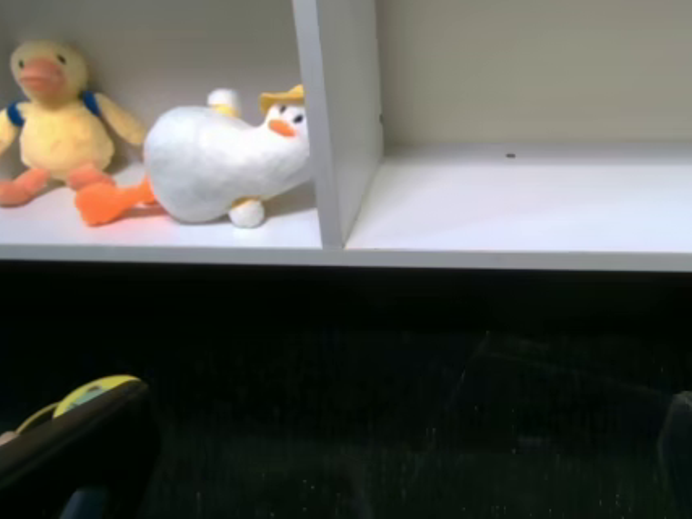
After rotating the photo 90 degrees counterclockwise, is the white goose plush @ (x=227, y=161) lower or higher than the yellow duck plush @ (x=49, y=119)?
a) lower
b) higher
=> b
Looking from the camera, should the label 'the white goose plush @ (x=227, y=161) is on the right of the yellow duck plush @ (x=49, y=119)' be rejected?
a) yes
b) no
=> b
